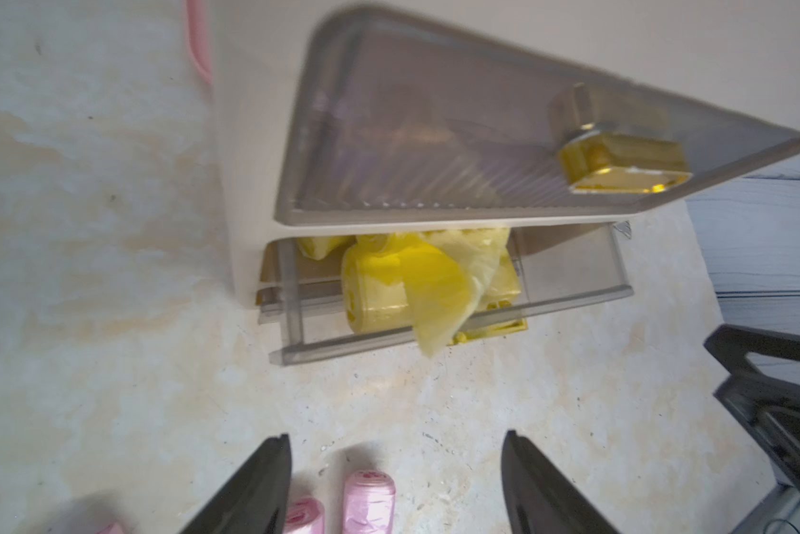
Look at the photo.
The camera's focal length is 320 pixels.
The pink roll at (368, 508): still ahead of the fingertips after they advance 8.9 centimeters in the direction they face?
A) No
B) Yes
A)

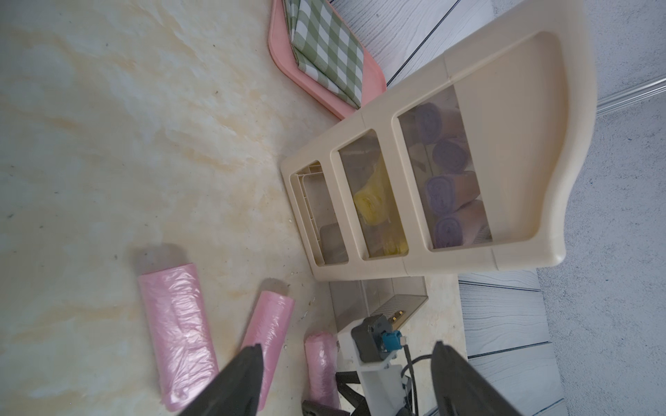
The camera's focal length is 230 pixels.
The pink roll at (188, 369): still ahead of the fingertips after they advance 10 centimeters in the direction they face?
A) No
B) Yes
A)

